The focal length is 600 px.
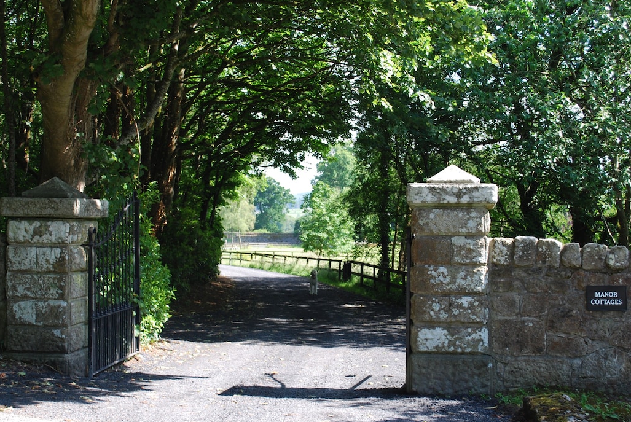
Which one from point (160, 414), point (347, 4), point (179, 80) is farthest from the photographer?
point (179, 80)

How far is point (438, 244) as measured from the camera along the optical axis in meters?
6.13

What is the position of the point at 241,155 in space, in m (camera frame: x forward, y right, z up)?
(20.73, -2.53, 1.92)

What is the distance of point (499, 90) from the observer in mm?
11649

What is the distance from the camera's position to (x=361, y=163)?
18.8 meters

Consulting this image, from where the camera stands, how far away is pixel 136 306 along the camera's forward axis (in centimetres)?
854

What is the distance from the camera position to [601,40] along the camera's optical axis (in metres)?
10.9

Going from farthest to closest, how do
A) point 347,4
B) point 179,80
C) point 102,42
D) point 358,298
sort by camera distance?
point 358,298 > point 179,80 > point 347,4 > point 102,42

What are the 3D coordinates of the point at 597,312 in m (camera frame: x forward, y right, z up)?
(5.98, 2.82, -1.02)

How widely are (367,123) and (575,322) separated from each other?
8.93 m

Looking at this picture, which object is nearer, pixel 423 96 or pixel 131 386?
pixel 131 386

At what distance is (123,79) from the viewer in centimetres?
791

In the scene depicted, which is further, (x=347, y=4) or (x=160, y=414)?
(x=347, y=4)

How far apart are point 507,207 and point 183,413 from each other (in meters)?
13.0

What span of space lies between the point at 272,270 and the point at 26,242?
30.1 m

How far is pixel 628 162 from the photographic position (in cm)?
1119

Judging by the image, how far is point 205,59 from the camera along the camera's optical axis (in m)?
14.6

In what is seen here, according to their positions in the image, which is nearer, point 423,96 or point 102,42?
point 102,42

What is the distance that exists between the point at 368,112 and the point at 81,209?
8086mm

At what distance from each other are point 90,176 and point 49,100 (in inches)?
47.8

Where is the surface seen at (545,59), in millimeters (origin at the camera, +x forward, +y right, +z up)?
(11549, 4435, 2928)

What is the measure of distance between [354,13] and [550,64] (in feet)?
13.8

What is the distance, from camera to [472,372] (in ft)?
20.0
